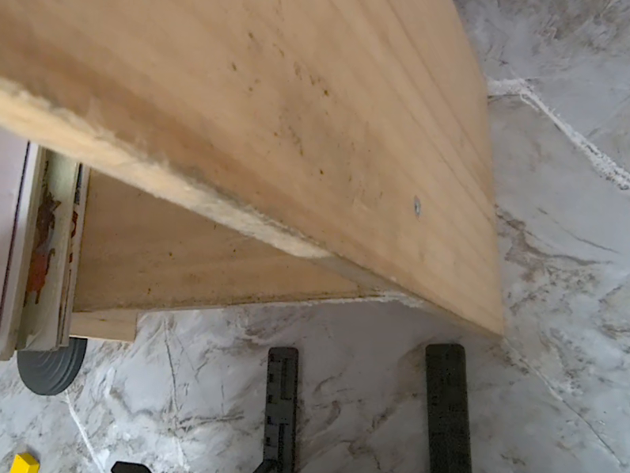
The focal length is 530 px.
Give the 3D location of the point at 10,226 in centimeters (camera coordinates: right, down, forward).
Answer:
(-18.5, -0.6, 31.4)

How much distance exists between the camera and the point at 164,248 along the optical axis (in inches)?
11.73

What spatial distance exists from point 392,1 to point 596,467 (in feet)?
1.014

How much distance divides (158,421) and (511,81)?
0.450m

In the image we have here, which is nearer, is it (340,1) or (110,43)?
(110,43)

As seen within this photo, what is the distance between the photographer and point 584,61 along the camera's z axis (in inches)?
16.63

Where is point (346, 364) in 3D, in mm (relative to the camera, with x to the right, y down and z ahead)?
(25, 101, 459)

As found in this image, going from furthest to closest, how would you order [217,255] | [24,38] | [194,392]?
[194,392]
[217,255]
[24,38]

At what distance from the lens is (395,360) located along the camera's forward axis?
440 millimetres

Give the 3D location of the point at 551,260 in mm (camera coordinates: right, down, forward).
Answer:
(173, 16, 403)

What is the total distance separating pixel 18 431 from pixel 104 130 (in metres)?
0.695

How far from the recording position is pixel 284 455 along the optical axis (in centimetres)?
46.2

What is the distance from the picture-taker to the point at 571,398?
37.7 centimetres

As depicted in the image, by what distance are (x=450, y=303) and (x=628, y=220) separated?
19.1 centimetres

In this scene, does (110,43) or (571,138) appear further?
(571,138)

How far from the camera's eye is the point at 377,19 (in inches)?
8.36

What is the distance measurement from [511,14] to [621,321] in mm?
248

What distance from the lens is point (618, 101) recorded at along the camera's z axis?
0.405m

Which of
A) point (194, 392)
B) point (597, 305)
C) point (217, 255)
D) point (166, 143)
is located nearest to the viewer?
point (166, 143)

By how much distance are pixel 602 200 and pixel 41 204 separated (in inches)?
15.41

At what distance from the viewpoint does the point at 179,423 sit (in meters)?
0.531

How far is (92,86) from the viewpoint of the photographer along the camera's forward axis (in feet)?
0.276
